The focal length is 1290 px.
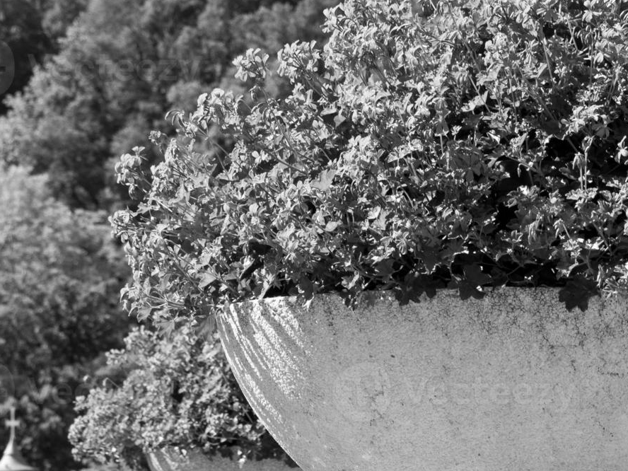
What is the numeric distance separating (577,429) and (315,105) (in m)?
1.21

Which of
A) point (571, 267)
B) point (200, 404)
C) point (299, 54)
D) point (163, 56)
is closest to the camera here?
point (571, 267)

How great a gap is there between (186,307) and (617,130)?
137cm

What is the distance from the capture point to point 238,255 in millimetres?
3791

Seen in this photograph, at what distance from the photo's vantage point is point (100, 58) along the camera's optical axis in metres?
46.4

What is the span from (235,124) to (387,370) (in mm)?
986

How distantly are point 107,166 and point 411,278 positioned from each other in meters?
38.6

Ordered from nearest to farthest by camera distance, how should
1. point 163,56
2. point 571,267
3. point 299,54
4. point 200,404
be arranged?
point 571,267
point 299,54
point 200,404
point 163,56

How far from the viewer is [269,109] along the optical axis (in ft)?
12.7

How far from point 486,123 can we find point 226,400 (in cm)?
267

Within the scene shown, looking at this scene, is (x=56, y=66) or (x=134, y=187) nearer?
(x=134, y=187)

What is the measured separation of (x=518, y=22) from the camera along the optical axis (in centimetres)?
347

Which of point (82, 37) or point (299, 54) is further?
point (82, 37)

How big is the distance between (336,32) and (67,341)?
3155cm

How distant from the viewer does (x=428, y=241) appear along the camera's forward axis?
3214mm

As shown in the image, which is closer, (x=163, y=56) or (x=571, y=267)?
(x=571, y=267)

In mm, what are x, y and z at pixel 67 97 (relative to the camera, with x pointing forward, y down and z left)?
(47138, -4999, 8910)

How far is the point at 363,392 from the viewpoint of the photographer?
3.35m

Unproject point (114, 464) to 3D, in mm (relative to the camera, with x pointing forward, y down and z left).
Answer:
(7893, 1393, 1216)

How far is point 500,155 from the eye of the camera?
330cm

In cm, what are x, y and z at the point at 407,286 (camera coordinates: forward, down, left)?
(326, 13, -24)

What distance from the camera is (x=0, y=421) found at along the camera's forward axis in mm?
32471

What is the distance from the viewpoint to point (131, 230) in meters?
4.00
